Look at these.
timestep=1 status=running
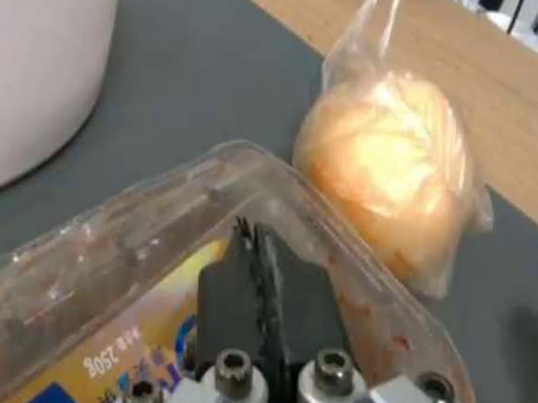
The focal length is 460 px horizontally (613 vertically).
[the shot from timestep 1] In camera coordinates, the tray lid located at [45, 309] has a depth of 14.0 centimeters.
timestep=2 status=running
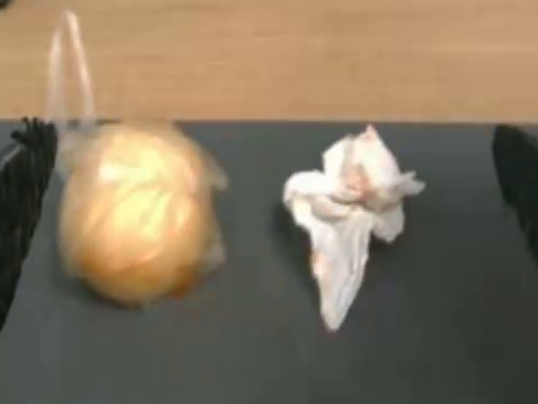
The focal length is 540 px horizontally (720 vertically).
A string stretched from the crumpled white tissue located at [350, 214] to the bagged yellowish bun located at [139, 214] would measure 10.8 centimeters.
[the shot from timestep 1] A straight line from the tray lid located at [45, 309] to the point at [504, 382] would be 17.8 centimeters long.
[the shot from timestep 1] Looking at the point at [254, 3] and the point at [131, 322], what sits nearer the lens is the point at [131, 322].
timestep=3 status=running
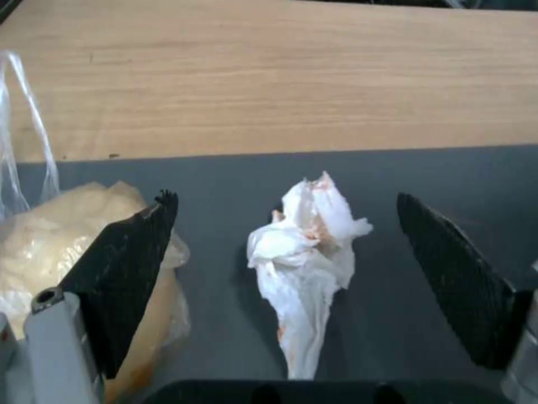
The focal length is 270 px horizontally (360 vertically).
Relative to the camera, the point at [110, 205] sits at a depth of 12.8 centimeters.
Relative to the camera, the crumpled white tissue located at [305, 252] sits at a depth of 15.0 centimeters.
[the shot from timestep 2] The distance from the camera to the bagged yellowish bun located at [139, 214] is 24.7 centimeters.
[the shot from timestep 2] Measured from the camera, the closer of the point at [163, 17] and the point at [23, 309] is the point at [23, 309].
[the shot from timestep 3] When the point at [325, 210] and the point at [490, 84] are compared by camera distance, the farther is the point at [490, 84].
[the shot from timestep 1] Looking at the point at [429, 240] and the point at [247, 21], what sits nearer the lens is the point at [429, 240].
